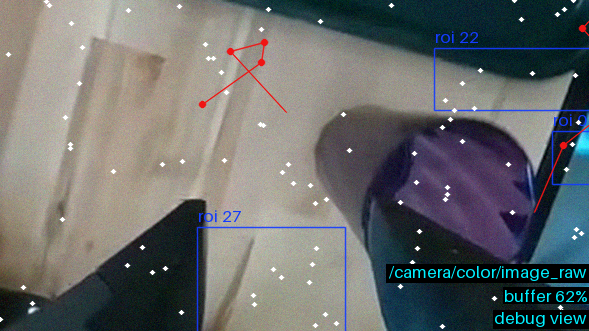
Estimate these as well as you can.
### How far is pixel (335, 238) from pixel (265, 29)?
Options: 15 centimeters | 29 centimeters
15 centimeters

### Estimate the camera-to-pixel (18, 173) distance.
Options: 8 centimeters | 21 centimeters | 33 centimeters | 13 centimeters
33 centimeters

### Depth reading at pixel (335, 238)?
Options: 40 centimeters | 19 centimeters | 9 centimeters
40 centimeters

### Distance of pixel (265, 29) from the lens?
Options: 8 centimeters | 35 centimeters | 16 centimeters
35 centimeters

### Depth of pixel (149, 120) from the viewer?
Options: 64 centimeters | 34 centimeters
34 centimeters

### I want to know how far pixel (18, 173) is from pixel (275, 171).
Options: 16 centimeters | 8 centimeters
16 centimeters

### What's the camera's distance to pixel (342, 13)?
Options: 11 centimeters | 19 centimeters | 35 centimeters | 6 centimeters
35 centimeters

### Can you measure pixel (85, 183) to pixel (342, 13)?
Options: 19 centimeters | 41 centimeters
19 centimeters

